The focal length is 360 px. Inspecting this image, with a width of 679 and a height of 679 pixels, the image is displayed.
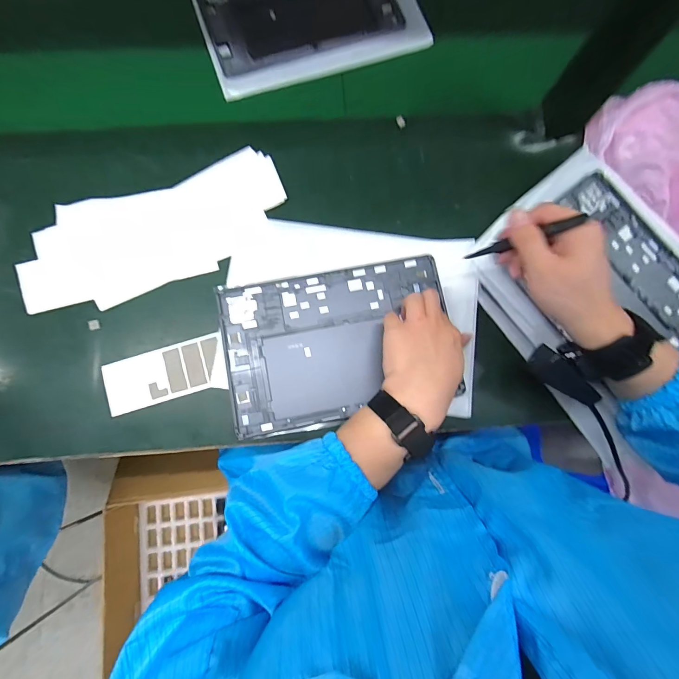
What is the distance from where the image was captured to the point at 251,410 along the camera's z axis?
0.395 metres

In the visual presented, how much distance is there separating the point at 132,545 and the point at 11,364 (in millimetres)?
667

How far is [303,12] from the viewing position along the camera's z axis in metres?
0.499

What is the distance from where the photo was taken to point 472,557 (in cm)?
23.4

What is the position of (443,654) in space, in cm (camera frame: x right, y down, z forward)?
(5.3, 16.2, 18.5)

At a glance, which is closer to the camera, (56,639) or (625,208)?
(625,208)

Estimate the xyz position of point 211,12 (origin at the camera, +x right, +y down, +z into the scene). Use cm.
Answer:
(-17.5, -44.6, 49.3)

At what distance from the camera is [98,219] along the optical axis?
427 mm

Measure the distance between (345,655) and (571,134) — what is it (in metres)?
0.585

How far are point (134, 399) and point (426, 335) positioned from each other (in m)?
0.320

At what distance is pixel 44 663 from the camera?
100.0 centimetres

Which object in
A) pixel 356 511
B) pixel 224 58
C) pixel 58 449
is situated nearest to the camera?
pixel 356 511

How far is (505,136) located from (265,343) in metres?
0.398

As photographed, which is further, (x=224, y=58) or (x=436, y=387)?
(x=224, y=58)

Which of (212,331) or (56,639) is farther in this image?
(56,639)

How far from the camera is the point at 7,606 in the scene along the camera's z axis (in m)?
0.589

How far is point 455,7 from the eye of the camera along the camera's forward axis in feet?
2.945

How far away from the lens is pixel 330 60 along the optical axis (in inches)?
18.58

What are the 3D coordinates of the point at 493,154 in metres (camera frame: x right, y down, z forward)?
(0.195, -0.235, 0.458)

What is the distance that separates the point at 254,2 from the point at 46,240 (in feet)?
1.390

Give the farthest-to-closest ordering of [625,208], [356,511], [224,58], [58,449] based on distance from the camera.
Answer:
[224,58]
[625,208]
[58,449]
[356,511]

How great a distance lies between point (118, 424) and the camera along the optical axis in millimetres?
392

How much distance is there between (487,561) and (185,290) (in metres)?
0.391
